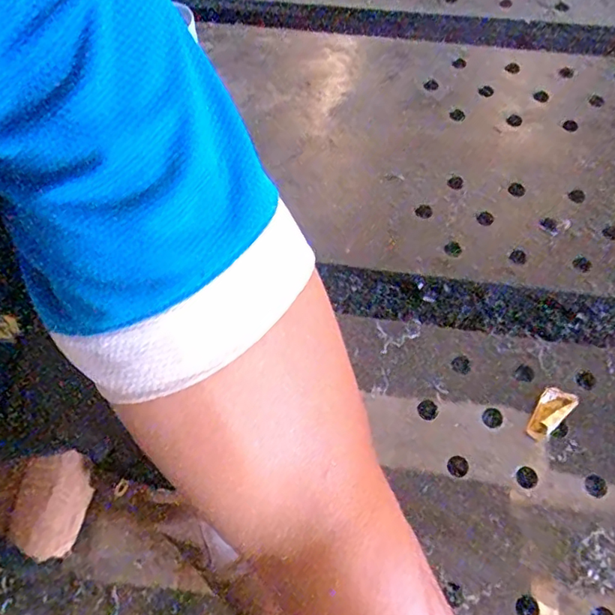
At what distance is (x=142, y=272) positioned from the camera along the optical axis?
0.578 ft

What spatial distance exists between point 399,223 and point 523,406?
0.999 ft

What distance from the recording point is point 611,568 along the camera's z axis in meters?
0.600

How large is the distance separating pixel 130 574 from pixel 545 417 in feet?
1.698

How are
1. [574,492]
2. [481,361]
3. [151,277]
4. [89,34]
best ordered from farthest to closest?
[481,361] → [574,492] → [151,277] → [89,34]

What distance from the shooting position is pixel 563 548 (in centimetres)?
61.1

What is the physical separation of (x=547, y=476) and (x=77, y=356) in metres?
0.618

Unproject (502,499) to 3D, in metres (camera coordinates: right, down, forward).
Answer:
(0.229, 0.225, 0.640)

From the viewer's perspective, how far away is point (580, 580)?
0.596 meters

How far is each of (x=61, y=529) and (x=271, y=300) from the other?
48.6cm

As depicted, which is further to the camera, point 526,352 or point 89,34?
point 526,352

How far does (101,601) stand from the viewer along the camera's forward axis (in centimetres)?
59.9

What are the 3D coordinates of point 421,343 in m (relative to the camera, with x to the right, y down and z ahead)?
(0.150, 0.048, 0.719)

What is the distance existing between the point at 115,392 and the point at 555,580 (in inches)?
23.62

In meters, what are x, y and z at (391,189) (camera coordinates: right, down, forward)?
(0.123, -0.173, 0.801)

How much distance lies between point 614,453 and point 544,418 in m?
0.093

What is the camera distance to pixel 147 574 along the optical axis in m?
0.607

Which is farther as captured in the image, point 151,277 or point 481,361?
point 481,361

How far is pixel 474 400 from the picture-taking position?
693mm

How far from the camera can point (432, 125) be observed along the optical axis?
705 mm

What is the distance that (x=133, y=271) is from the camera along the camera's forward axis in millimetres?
175

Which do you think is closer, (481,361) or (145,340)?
(145,340)

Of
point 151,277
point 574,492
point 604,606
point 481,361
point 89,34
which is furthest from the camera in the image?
point 481,361
